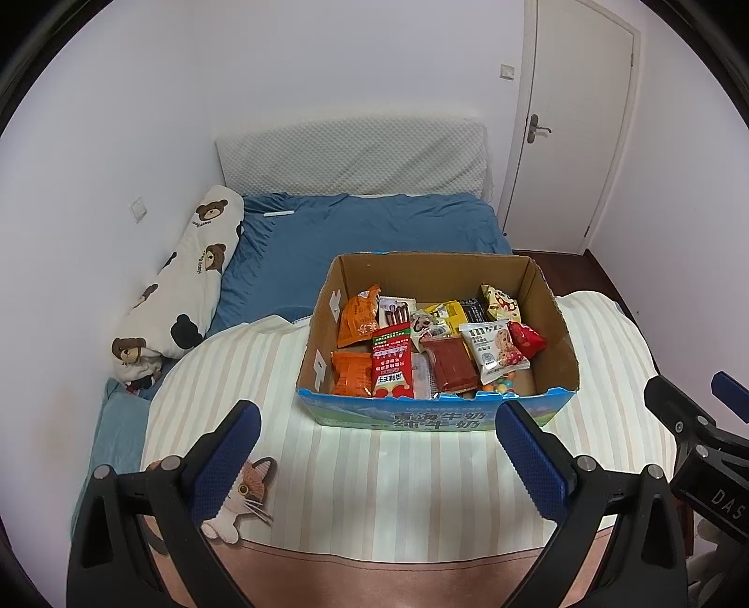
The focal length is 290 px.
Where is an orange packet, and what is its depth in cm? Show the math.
Location: (357, 315)
Edges: (341, 315), (377, 316)
Apparent span = √((377 − 341)² + (316 − 315)²) = 36 px
Actual span ≈ 5.6 cm
Depth = focal length × actual span / apparent span = 290 × 5.6 / 36 = 45.1 cm
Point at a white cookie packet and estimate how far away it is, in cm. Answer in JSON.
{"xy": [492, 349], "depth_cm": 35.7}
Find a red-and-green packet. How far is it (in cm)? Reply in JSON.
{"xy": [392, 365], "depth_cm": 35.6}
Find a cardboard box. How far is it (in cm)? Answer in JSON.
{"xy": [559, 346], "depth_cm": 32.2}
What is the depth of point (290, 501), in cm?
29.1
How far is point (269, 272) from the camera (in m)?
1.036
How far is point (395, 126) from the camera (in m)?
1.178
